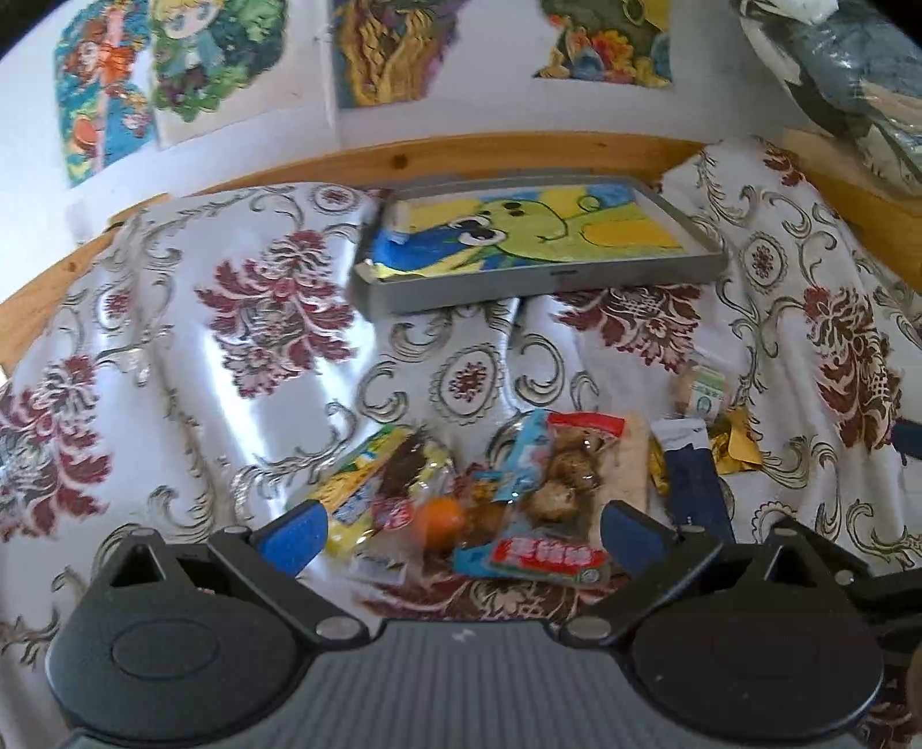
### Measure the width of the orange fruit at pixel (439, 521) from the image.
Maybe 0.033 m.

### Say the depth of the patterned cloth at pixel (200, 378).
Maybe 0.288 m.

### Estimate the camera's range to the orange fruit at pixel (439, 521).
It's roughly 0.258 m from the lens.

